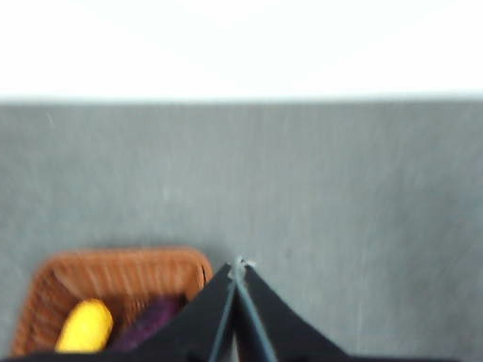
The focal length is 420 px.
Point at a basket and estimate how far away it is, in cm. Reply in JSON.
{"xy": [126, 279], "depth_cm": 47.1}
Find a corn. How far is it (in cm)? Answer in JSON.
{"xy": [88, 324], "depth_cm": 42.4}
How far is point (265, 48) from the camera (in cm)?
59.4
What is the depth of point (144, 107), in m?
0.677
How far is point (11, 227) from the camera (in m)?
0.554
